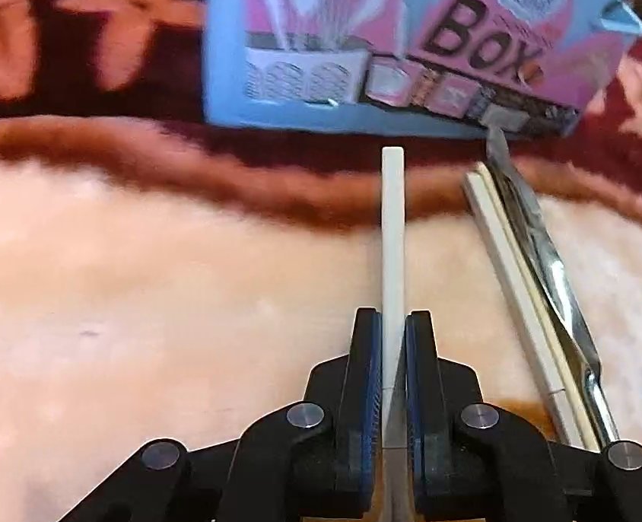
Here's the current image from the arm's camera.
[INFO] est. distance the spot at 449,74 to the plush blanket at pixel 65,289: 15.4 cm
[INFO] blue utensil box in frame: Y
